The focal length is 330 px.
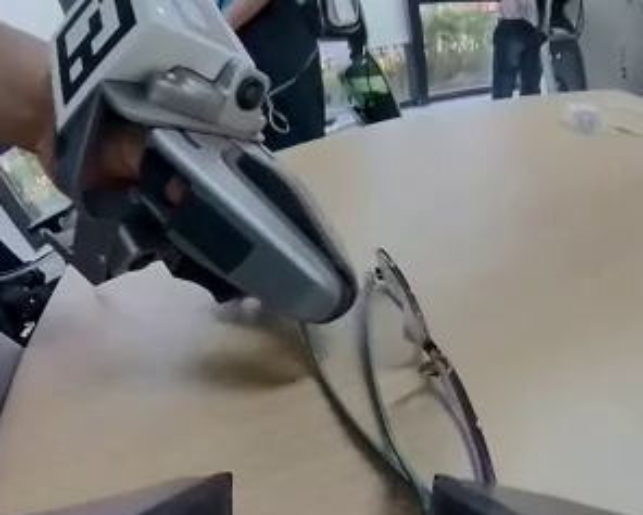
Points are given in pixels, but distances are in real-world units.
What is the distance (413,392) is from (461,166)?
0.261 metres

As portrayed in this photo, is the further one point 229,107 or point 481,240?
point 481,240

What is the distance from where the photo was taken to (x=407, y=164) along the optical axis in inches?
14.01

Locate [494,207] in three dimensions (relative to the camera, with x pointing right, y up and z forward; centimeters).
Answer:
(14.2, 4.5, 25.6)

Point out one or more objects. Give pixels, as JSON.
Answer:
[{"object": "glasses", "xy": [426, 366]}]

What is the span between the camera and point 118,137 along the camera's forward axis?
129 mm

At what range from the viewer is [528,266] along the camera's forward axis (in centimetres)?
19.6

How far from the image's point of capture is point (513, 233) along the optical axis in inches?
8.86

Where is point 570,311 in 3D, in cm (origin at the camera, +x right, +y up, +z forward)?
(14.4, -2.7, 16.1)

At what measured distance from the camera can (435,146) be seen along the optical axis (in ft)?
1.238

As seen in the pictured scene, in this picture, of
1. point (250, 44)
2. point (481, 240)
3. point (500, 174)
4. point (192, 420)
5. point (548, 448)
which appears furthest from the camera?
point (250, 44)

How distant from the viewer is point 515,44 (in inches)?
62.56

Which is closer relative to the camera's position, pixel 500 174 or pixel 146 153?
pixel 146 153

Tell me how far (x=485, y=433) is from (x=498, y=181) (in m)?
0.242

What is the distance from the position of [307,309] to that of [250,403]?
6.4 cm

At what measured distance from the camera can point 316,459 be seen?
12.7 centimetres

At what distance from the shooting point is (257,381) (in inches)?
6.67

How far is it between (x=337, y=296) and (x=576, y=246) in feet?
0.608
